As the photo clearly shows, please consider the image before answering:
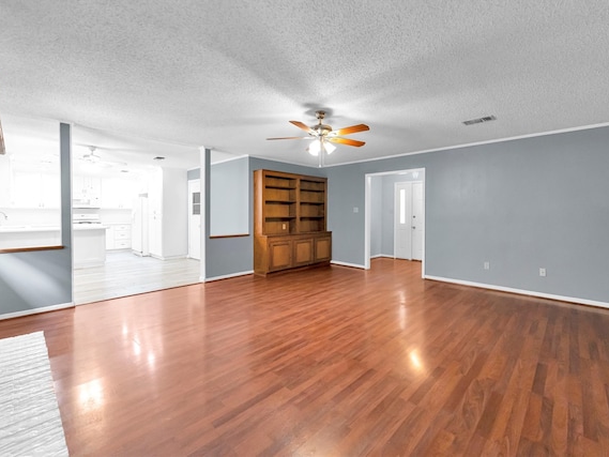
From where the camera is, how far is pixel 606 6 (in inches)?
64.6

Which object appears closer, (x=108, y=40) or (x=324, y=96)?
(x=108, y=40)

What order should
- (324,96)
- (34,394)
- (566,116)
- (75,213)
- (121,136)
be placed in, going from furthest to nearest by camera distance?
(75,213) > (121,136) > (566,116) > (324,96) > (34,394)

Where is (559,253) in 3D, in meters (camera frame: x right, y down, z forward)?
(3.69, 0.36, 4.13)

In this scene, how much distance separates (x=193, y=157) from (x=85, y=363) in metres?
4.95

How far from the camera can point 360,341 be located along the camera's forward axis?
2.89 meters

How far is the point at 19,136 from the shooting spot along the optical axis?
4.91 metres

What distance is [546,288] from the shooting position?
425 centimetres

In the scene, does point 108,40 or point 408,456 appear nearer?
point 408,456

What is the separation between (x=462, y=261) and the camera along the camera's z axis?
5.11 metres

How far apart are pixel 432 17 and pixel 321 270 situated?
536 cm

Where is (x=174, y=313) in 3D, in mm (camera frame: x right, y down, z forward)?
(-1628, 1068, 3807)

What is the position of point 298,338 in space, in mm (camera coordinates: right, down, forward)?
(-57, 1107, 2976)

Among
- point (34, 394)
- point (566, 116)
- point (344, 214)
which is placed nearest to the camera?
point (34, 394)

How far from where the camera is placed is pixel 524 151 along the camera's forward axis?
4.39 metres

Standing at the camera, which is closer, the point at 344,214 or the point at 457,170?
the point at 457,170

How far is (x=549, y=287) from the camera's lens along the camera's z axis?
422cm

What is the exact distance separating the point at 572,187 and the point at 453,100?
2525 millimetres

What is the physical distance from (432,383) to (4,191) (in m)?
9.28

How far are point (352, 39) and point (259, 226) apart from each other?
452cm

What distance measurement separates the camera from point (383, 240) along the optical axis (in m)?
8.47

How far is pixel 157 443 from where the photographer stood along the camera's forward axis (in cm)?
165

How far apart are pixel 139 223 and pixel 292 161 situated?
5.23 m
